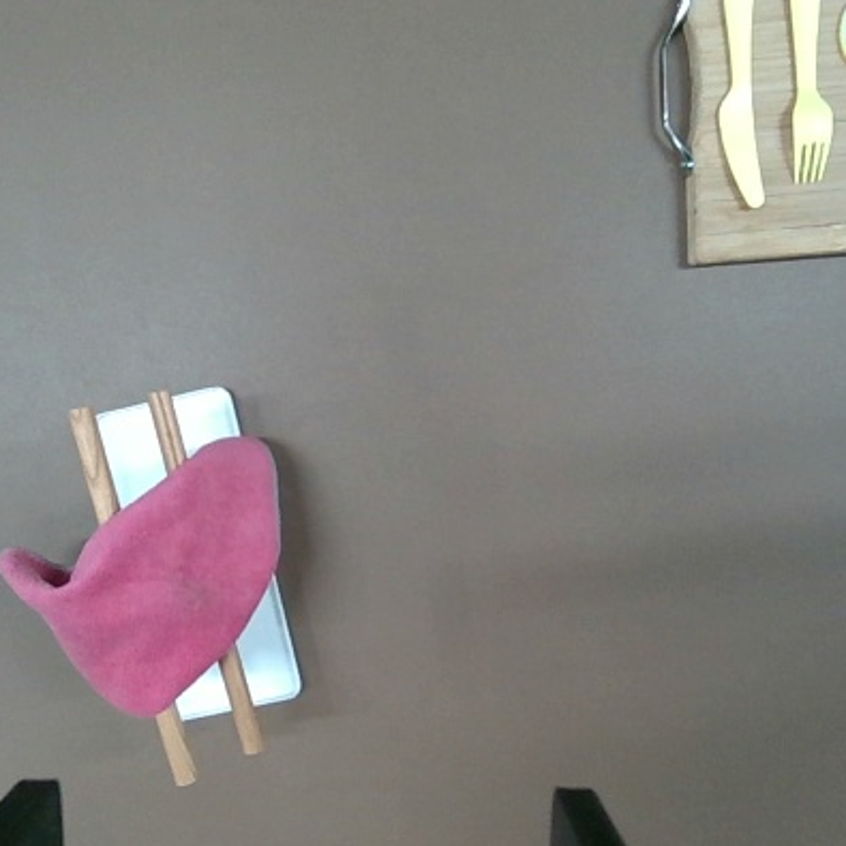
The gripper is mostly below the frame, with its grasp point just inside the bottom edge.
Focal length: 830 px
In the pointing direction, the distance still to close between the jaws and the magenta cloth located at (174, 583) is 33 cm.
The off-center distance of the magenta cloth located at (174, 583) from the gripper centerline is 10 cm to the left.
